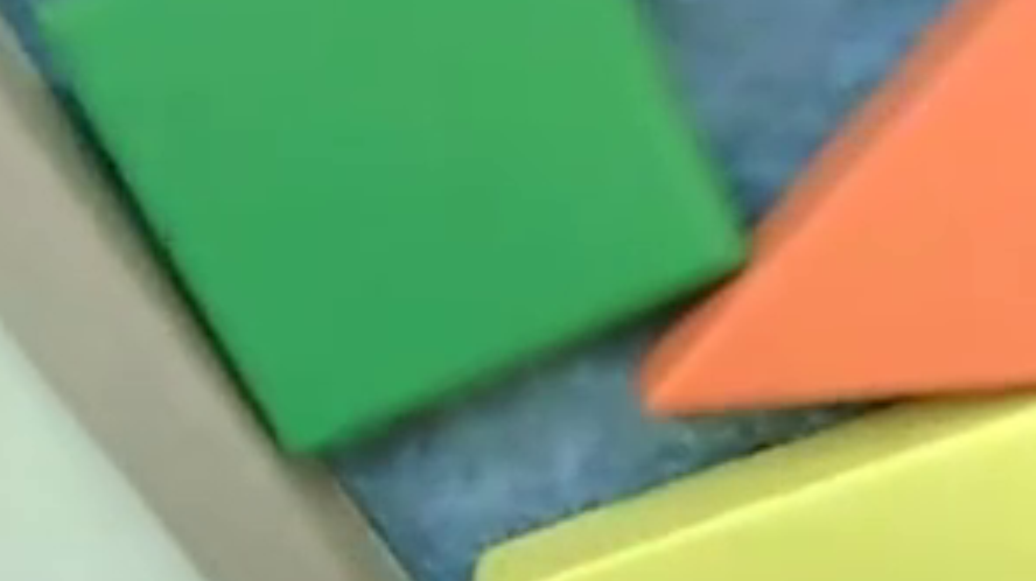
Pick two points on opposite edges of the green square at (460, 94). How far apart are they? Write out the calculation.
Physical size ≈ 3.4 cm
Opposite edges: (162, 243), (635, 7)
Size in pixels = sqrt((635 - 162)^2 + (243 - 7)^2) = 529 px
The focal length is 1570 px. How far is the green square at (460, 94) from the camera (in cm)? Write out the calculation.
Depth = focal length * physical size / size in pixels = 1570 * 3.4 / 529 = 10.1 cm
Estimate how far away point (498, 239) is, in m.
0.102
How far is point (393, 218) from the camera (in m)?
0.102
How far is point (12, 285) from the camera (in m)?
0.105
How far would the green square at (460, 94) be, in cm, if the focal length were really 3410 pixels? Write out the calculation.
Depth = focal length * physical size / size in pixels = 3410 * 3.4 / 529 = 21.9 cm
